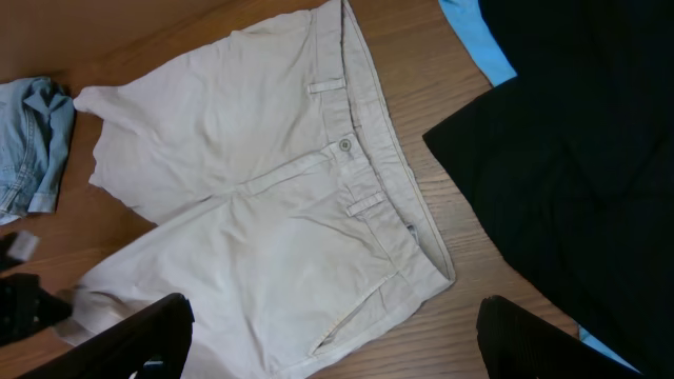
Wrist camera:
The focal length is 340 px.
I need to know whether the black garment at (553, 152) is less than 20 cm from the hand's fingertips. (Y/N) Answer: N.
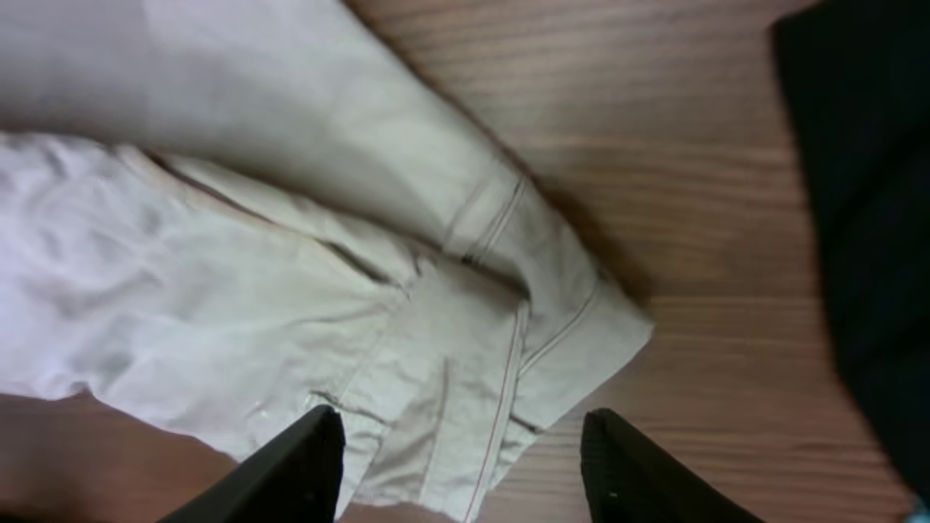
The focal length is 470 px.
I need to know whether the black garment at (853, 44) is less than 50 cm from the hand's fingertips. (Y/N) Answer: Y.
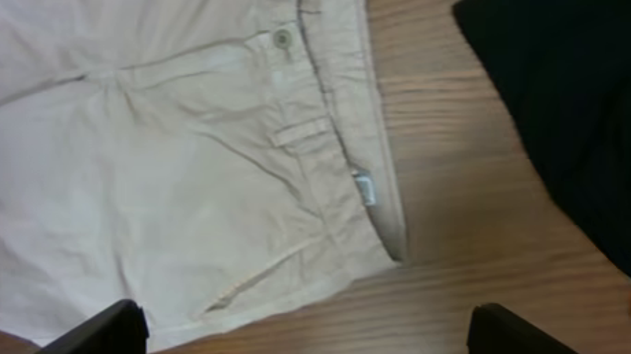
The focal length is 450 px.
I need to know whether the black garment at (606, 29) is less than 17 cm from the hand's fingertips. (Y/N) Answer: N.
